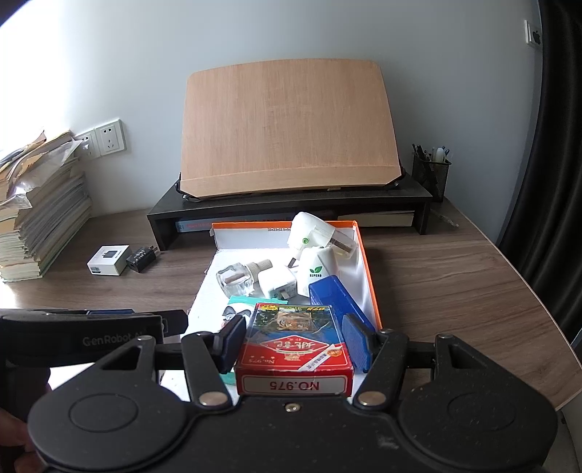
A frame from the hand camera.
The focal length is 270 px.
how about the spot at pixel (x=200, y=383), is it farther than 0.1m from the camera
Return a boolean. false
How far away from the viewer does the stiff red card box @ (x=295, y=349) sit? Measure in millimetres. 115mm
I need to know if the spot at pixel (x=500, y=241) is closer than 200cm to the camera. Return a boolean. true
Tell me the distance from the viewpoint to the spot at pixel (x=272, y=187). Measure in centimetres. 42.5cm
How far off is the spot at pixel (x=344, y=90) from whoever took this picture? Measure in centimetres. 43.2cm
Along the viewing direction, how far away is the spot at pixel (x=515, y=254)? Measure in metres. 0.646m
